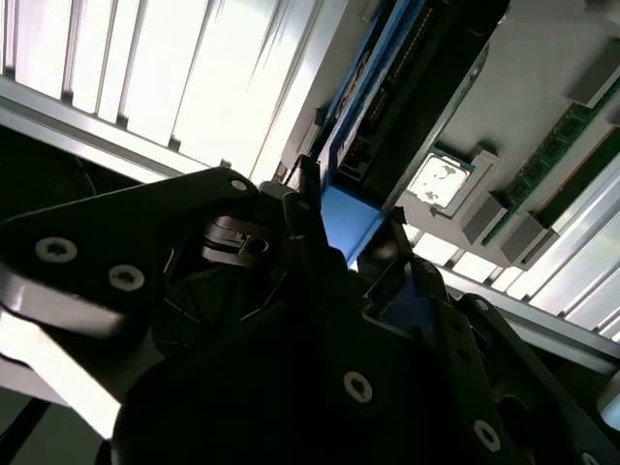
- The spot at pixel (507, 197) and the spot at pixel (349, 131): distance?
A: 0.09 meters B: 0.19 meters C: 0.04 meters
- B
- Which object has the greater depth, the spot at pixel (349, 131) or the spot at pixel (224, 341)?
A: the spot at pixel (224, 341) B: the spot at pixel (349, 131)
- B
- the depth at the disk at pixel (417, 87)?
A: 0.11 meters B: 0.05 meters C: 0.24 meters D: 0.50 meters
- A
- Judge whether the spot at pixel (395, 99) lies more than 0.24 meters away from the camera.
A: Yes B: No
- B
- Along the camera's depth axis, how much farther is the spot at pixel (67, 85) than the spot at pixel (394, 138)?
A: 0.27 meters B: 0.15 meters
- B
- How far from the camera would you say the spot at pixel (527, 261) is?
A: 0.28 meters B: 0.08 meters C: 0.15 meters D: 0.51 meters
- A
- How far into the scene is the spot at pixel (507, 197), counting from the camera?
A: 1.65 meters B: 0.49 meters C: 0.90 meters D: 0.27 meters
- D
